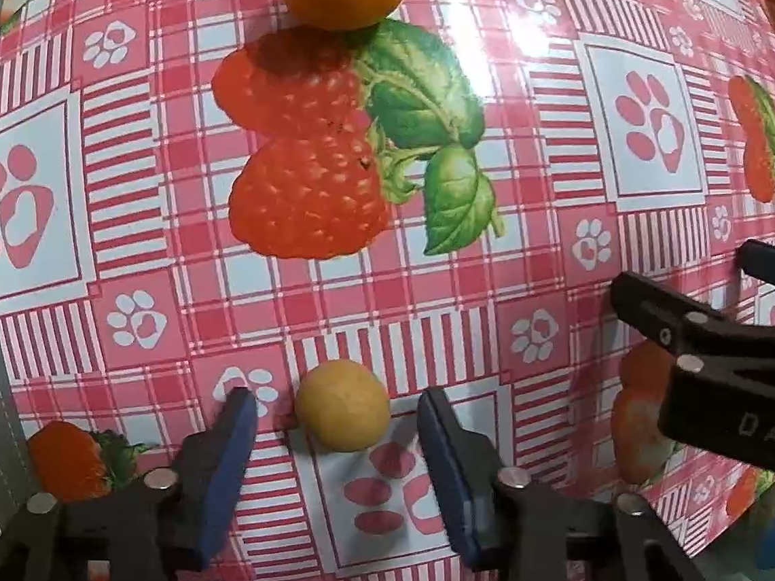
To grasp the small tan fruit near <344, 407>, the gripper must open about 2.7 cm.
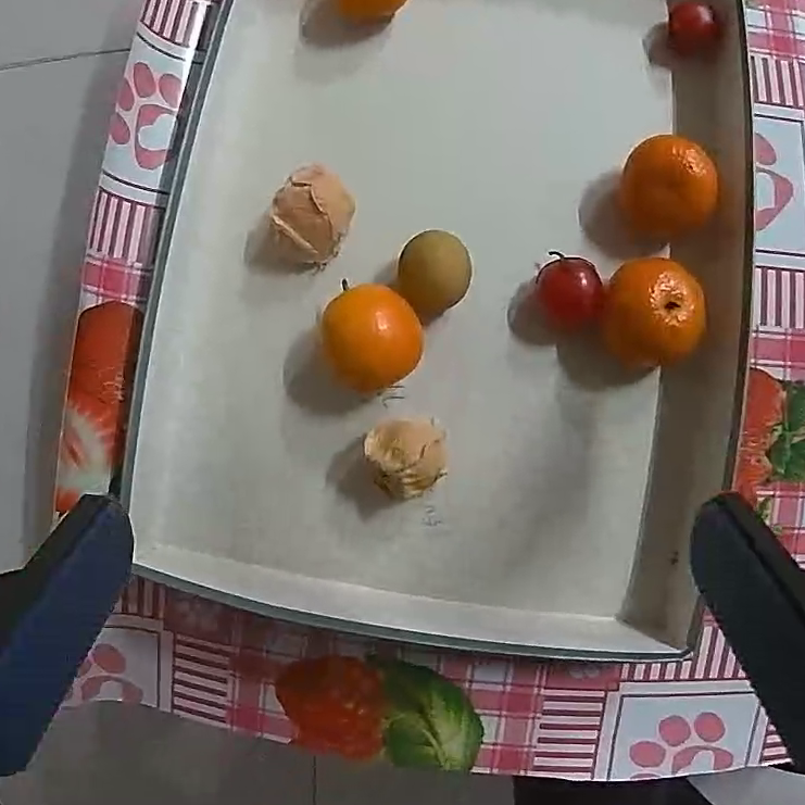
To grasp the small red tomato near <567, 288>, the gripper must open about 2.3 cm.
